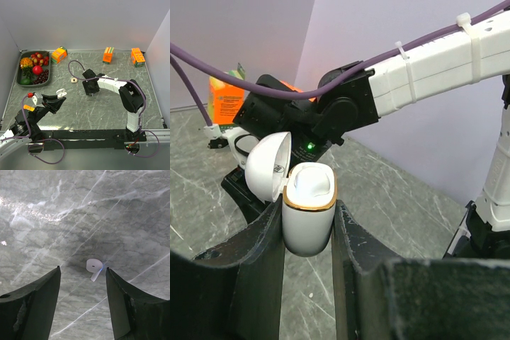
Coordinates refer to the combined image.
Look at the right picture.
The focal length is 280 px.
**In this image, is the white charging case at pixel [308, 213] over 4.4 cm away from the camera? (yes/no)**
yes

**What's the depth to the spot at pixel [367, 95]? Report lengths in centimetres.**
That's 30.4 cm.

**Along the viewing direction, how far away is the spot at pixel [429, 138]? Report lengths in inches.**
About 31.9 in.

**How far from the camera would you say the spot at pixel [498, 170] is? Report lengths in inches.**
Roughly 16.3 in.

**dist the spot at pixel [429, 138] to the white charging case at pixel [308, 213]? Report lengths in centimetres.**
I'd say 75.9 cm.

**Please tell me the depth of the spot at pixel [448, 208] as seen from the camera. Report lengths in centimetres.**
Roughly 73.4 cm.

